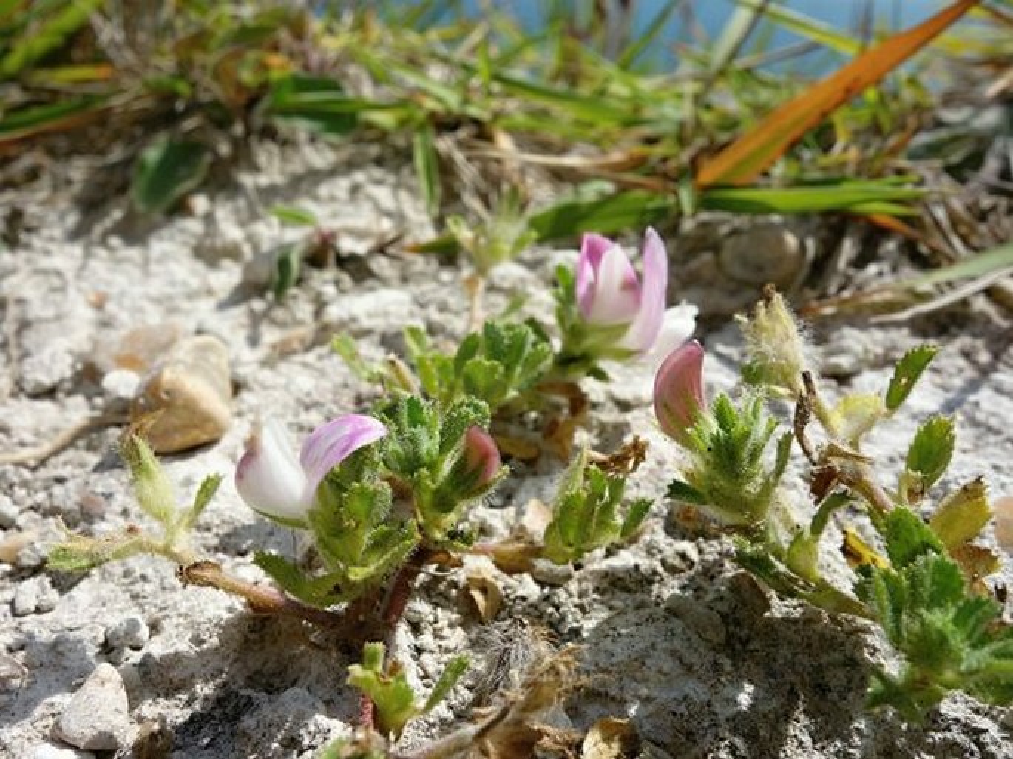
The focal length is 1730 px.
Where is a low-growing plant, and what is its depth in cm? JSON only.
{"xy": [723, 475], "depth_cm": 18.1}
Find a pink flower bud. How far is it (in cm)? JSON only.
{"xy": [302, 474], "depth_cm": 18.3}
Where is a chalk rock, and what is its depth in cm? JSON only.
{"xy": [187, 395], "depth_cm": 22.0}
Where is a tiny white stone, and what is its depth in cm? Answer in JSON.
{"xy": [96, 713], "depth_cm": 18.1}
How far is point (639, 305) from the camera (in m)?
0.21
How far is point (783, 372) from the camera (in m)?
0.20
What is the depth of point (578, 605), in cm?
19.6
